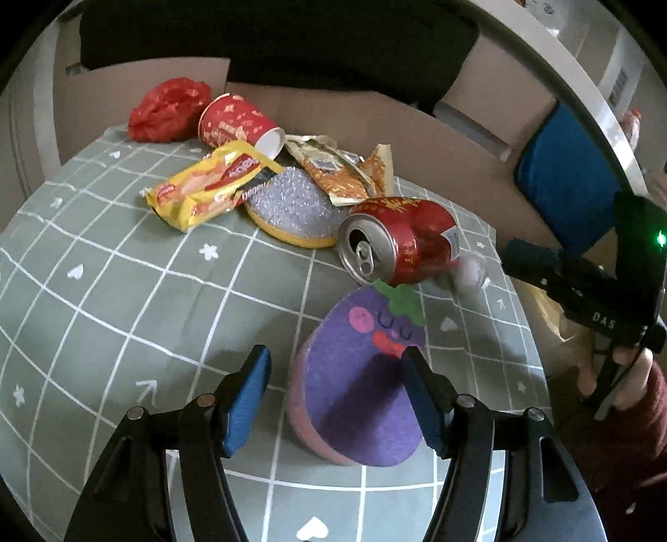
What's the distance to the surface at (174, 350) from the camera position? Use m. around 0.112 m
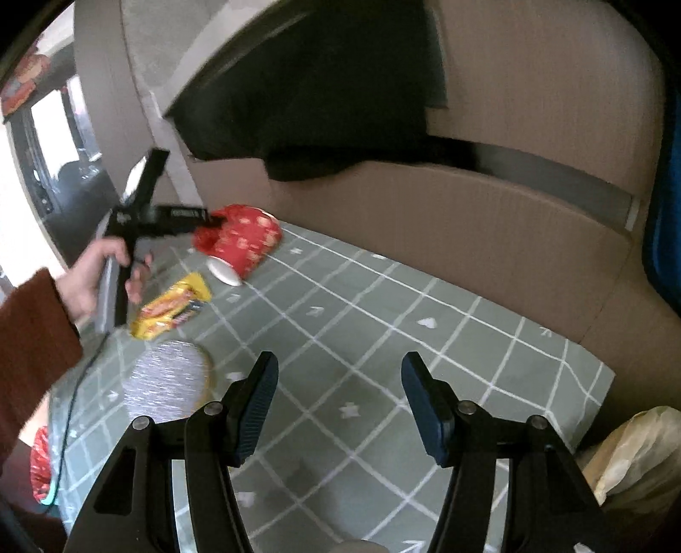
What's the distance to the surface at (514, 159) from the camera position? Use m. around 0.139 m
